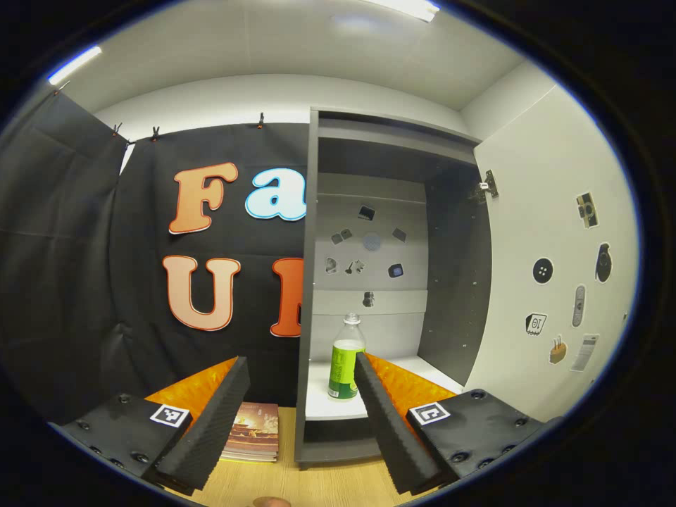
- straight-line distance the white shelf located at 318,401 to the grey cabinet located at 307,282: 30.9 cm
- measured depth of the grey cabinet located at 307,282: 30.1 cm
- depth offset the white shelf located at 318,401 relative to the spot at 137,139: -37.2 cm
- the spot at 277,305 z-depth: 76.7 cm
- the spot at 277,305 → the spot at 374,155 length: 63.5 cm
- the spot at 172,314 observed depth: 72.1 cm
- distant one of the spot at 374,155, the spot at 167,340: the spot at 167,340
